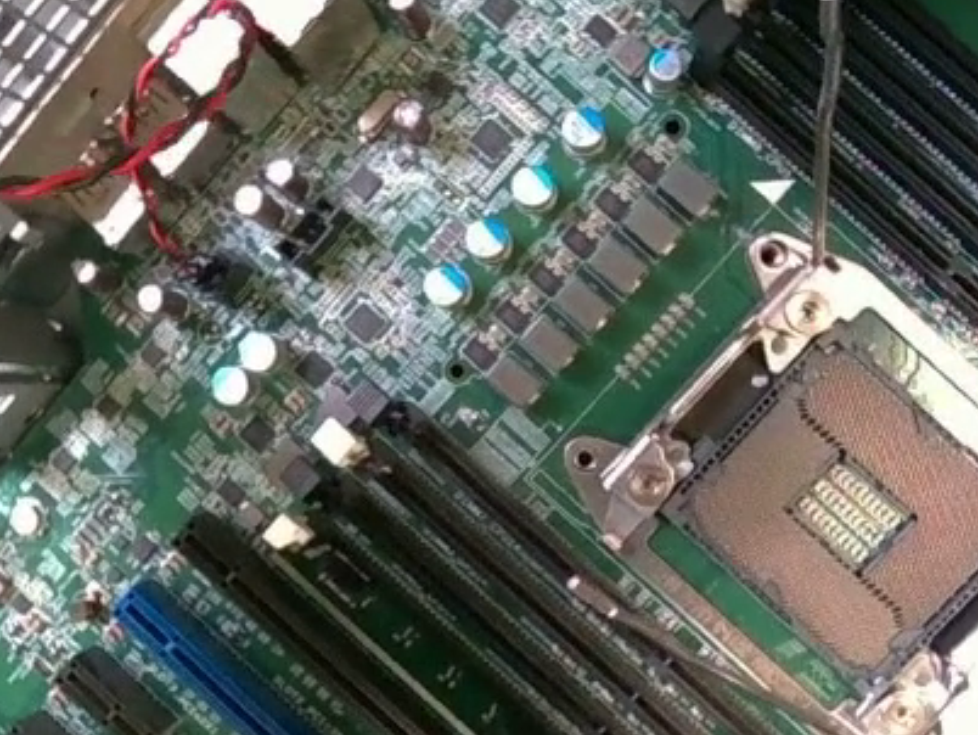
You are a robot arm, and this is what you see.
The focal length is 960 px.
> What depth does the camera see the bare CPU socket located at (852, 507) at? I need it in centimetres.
19.6
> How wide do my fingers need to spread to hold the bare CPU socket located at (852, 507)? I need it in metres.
0.058
